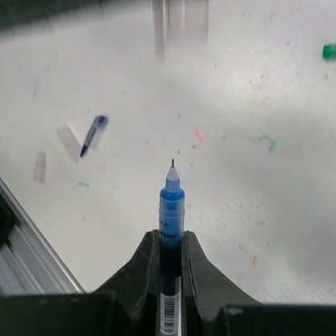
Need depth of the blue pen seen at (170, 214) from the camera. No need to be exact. 12 centimeters
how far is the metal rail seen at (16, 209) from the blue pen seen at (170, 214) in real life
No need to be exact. 34 centimeters
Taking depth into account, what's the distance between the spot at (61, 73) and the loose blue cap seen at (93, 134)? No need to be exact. 9 centimeters
